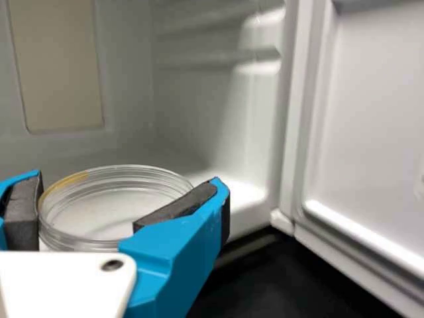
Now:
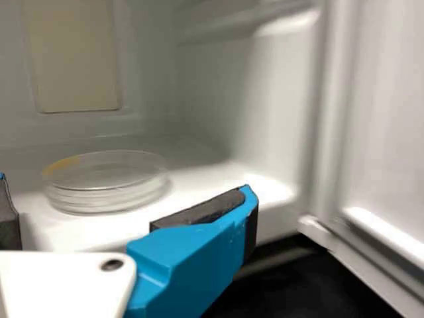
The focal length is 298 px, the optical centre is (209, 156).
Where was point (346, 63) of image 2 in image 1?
[303, 100]
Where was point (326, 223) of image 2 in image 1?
[291, 215]
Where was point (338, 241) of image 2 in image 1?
[299, 228]
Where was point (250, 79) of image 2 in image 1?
[228, 104]
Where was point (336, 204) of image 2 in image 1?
[299, 200]
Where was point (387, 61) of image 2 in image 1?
[332, 102]
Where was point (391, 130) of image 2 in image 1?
[335, 148]
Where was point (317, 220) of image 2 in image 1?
[283, 213]
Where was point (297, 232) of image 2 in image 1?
[269, 224]
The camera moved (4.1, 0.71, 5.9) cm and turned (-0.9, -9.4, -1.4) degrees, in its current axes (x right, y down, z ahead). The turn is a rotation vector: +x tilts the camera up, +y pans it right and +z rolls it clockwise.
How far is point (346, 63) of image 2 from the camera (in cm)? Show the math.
Match in image 1: (303, 100)
Lens distortion: small
Corrected for the turn = (303, 100) rotated by (0.9, 9.4, 1.4) degrees = (362, 94)
Disparity in y = 94 - 63 = 31 px
Pixels from centre = 94 - 156 = -62 px
Depth = (focal length * move down - pixels from centre * move ahead) / disparity = (298 * 0.71 - (-62) * 5.9) / 31 = (211.58 - (-365.8)) / 31 = 577.38 / 31 = 18.6 cm
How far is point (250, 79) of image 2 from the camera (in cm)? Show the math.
Match in image 1: (228, 104)
Lens distortion: small
Corrected for the turn = (228, 104) rotated by (0.9, 9.4, 1.4) degrees = (280, 99)
Disparity in x = 280 - 250 = 30 px
Pixels from centre = 280 - 209 = 71 px
Depth = (focal length * move right - pixels from centre * move ahead) / disparity = (298 * 4.1 - 71 * 5.9) / 30 = (1221.8 - 418.9) / 30 = 802.9 / 30 = 26.8 cm
